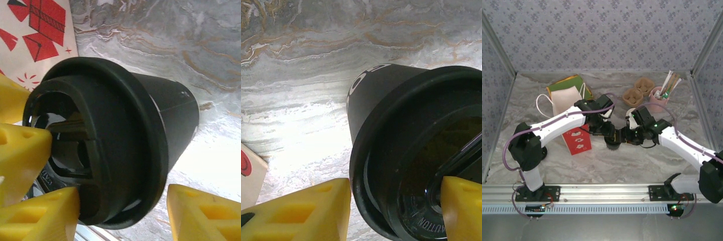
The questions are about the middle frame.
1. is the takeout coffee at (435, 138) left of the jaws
no
